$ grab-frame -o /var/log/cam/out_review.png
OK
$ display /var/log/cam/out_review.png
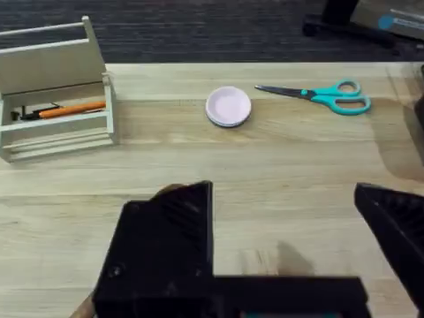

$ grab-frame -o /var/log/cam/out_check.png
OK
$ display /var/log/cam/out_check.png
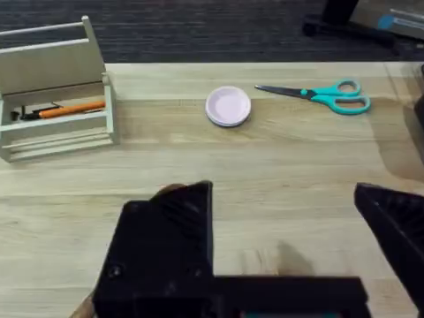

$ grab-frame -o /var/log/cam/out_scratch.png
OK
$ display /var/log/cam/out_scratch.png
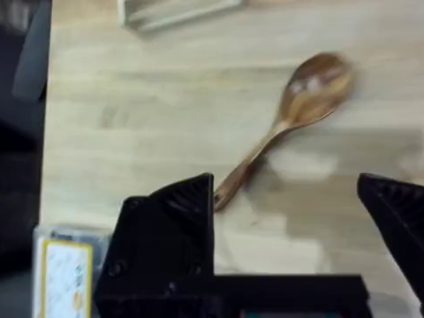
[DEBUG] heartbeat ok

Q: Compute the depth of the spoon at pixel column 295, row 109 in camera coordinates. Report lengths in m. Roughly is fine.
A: 0.4
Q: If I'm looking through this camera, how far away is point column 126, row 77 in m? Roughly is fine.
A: 0.5
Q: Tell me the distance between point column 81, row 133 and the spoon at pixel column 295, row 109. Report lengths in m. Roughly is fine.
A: 0.3
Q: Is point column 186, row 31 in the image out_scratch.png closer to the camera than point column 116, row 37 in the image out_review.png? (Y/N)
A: Y
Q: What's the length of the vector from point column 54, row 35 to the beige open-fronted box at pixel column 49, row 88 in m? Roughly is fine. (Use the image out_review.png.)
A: 1.5
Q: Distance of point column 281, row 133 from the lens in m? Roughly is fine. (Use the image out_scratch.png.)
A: 0.4
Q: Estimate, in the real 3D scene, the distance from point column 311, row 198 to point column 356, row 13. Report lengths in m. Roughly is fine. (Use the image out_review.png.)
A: 1.7
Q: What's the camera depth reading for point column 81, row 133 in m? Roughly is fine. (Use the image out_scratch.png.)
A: 0.5
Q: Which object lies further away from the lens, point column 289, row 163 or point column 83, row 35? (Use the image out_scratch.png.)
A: point column 83, row 35
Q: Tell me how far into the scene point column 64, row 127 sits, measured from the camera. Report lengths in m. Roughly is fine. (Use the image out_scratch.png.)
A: 0.6
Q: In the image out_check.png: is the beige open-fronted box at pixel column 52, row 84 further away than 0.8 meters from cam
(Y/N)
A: N
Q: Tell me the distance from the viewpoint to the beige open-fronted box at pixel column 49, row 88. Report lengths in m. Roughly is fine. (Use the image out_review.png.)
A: 0.6
